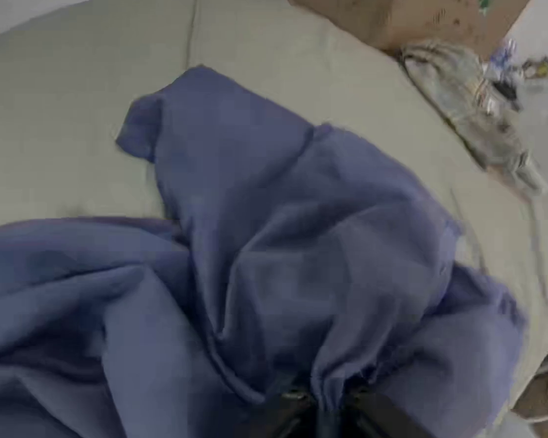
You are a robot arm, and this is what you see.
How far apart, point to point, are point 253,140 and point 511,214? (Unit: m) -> roughly 0.317 meters
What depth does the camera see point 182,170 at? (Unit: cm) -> roughly 19.1 centimeters
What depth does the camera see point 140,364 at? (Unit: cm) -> roughly 11.9 centimeters
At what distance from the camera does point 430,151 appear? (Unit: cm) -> roughly 29.3 centimeters
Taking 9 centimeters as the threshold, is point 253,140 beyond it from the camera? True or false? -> true
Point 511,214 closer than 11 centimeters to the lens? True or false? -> false
